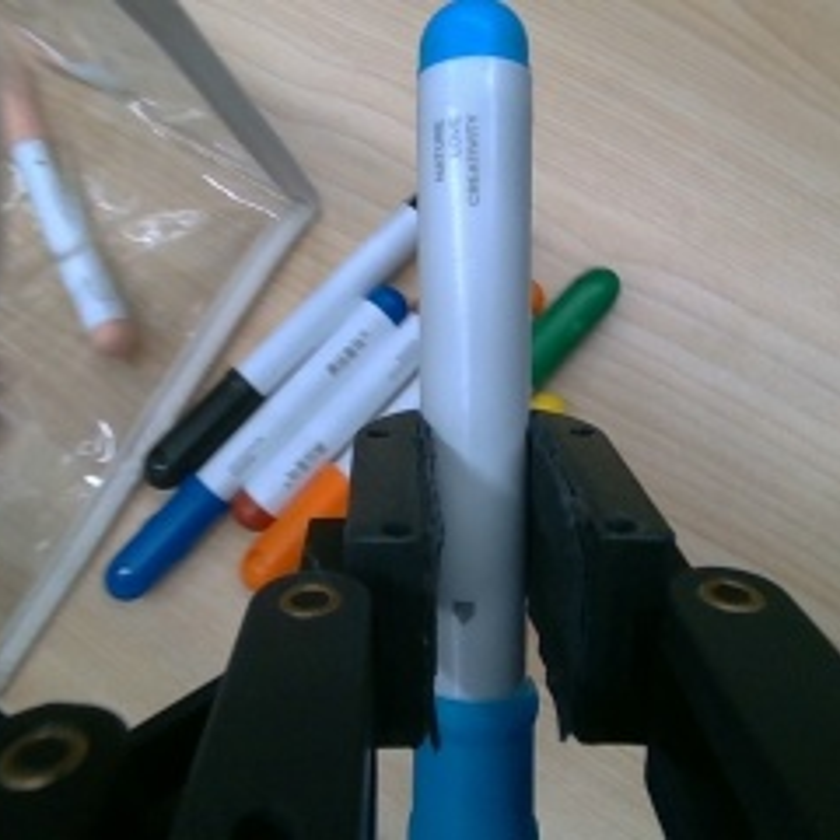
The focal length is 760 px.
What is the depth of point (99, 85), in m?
0.293
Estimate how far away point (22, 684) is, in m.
0.254
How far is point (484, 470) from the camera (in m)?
0.104
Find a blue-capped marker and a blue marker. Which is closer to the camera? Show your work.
Blue-capped marker: at (180, 523), depth ≈ 24.6 cm
Blue marker: at (474, 771), depth ≈ 10.3 cm
Depths: 10.3 < 24.6
Answer: blue marker
